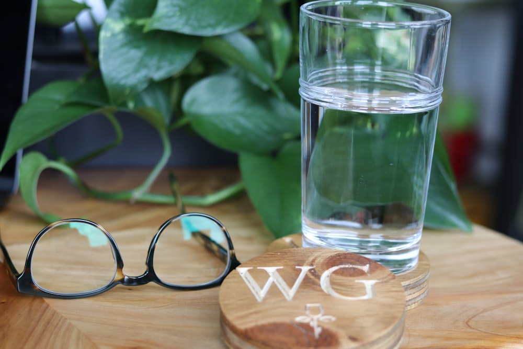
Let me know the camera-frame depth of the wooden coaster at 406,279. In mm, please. 463 millimetres
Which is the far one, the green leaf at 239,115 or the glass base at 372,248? The green leaf
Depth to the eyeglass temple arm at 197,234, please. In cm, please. 52.5 centimetres
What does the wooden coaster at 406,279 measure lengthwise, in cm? 8.8 centimetres
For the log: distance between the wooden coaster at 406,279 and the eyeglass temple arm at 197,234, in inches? 5.3 inches
